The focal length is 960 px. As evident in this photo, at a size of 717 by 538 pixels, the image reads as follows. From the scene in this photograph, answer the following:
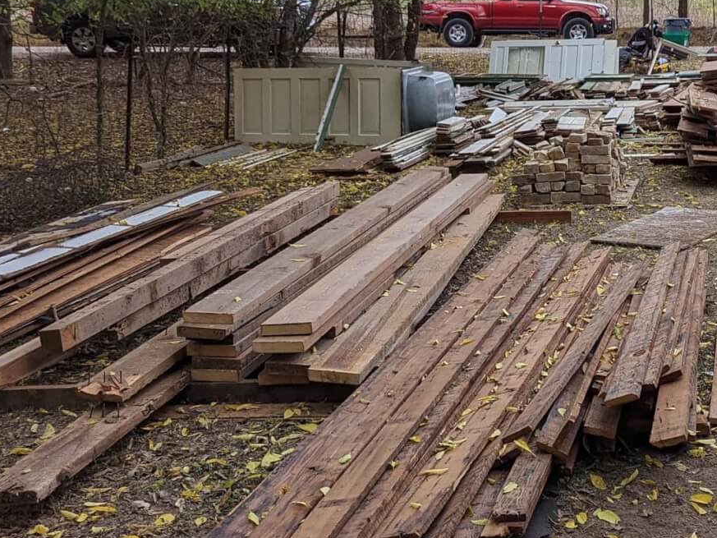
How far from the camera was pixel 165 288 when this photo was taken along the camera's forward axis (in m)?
5.97

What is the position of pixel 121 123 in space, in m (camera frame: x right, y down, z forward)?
(-3.24, -2.06, 14.30)

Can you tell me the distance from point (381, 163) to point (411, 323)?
5577 mm

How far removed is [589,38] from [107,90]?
37.9 feet

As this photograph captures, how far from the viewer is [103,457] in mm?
4612

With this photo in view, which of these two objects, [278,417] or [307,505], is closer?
[307,505]

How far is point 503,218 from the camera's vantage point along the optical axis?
8394 millimetres

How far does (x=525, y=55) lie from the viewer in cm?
1780

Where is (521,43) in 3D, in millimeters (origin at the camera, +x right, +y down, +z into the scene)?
(3056, -4273, 17747)

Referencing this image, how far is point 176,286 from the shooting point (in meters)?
6.07

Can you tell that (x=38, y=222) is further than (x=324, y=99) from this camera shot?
No

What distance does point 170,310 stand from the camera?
20.1ft

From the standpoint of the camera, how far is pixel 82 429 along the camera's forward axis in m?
4.65

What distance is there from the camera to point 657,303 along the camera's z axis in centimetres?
510

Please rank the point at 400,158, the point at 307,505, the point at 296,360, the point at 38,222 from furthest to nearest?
the point at 400,158, the point at 38,222, the point at 296,360, the point at 307,505

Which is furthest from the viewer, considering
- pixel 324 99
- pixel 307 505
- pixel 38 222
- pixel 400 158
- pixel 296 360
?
pixel 324 99

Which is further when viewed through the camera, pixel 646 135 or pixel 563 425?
pixel 646 135

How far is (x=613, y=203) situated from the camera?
339 inches

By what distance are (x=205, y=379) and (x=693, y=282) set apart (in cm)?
291

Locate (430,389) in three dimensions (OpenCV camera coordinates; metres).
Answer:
(0.34, 0.55, 4.43)

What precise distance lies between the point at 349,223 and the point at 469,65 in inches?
626

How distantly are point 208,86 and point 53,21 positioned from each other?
6.00m

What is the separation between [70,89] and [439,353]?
1306cm
